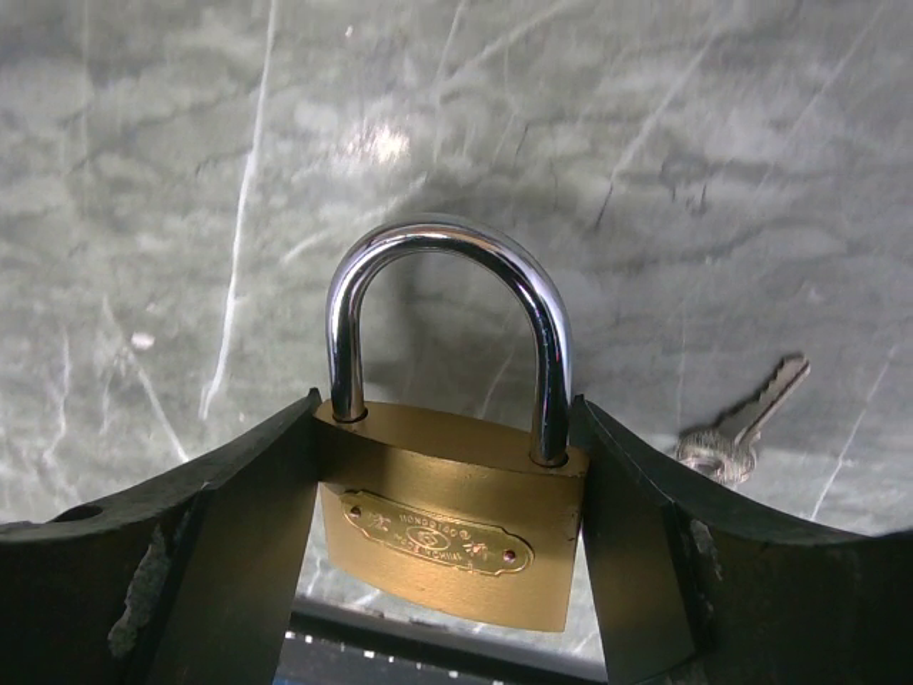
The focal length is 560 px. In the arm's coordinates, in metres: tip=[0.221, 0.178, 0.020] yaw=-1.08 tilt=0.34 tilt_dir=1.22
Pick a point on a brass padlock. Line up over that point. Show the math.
Brass padlock: pixel (451, 513)
Spot straight below the gripper: (446, 409)
Error right in the image ≈ 0.009 m
Error up in the image ≈ -0.002 m
Image right, in the arm's axes = (cos(yaw), sin(yaw)) = (cos(-1.08), sin(-1.08)) = (0.471, -0.882)
Image up, in the arm's axes = (-sin(yaw), cos(yaw)) = (0.882, 0.471)
Move = error right × image right + error up × image up = 0.009 × (0.471, -0.882) + (-0.002) × (0.882, 0.471) = (0.002, -0.009) m
New position = tip + move = (0.221, 0.178) + (0.002, -0.009) = (0.223, 0.169) m
Distance to move = √(0.002² + (-0.009)²) = 0.009 m
Already lined up (within 0.02 m)? 0.009 < 0.02, so yes
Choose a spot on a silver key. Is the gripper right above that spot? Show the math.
Silver key: pixel (718, 453)
Spot straight below the gripper: (446, 409)
Error right in the image ≈ 0.072 m
Error up in the image ≈ -0.010 m
Image right, in the arm's axes = (cos(yaw), sin(yaw)) = (cos(-1.08), sin(-1.08)) = (0.471, -0.882)
Image up, in the arm's axes = (-sin(yaw), cos(yaw)) = (0.882, 0.471)
Move = error right × image right + error up × image up = 0.072 × (0.471, -0.882) + (-0.010) × (0.882, 0.471) = (0.025, -0.068) m
New position = tip + move = (0.221, 0.178) + (0.025, -0.068) = (0.246, 0.110) m
Distance to move = √(0.025² + (-0.068)²) = 0.072 m
Lined up (within 0.02 m)? 0.072 ≥ 0.02, so no
